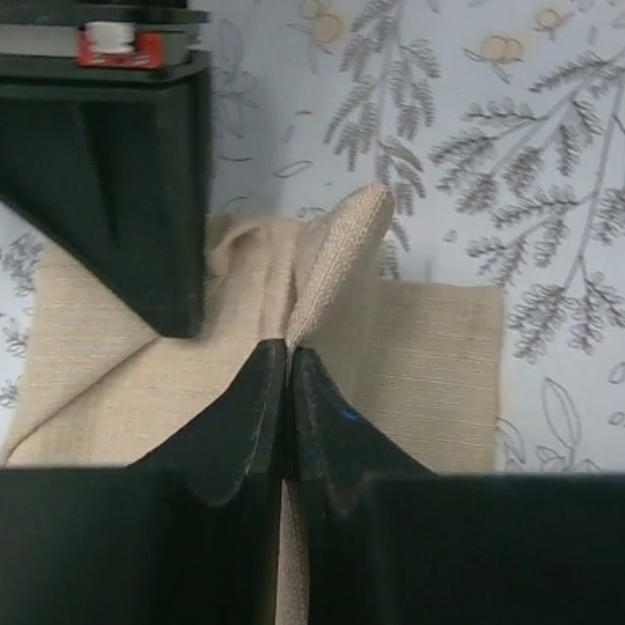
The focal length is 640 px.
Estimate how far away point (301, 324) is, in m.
0.15
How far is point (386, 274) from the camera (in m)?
0.21
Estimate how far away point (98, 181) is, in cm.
17.0
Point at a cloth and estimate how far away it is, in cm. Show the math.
Pixel: (410, 350)
Opposite edges: (35, 323), (500, 330)
Size in pixels = √((500 − 35)² + (330 − 323)²) = 465 px
Actual size ≈ 15.6 cm
Depth = focal length × actual size ÷ size in pixels = 640 × 15.6 ÷ 465 = 21.5 cm
